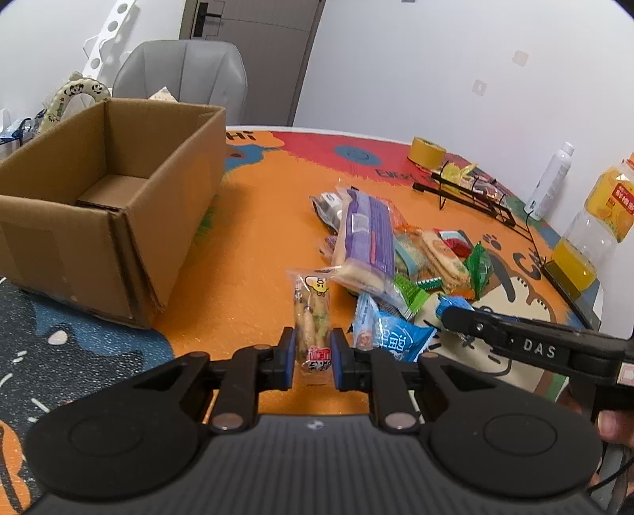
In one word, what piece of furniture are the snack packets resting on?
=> Table
Taking the open cardboard box at pixel (106,221) as the reference, how far behind it is the grey chair at pixel (182,75) in depth?
=> Approximately 680 mm
From the camera, how far is the point at (186,220)?
=> Approximately 198 mm
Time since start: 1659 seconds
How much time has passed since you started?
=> It has been 1659 seconds since I started.
Compute the depth of the blue packet at pixel (390,335) in camera coordinates.
=> Approximately 195 mm
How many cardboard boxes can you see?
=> Just one
So how far away from us is the point at (360,22) in this picture?
=> Approximately 1165 mm
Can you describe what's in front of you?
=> A black gripper is reaching towards a pile of wrapped snacks on a colourful cartoon-patterned surface, with an open box on the left and a bottle of yellow liquid on the right.
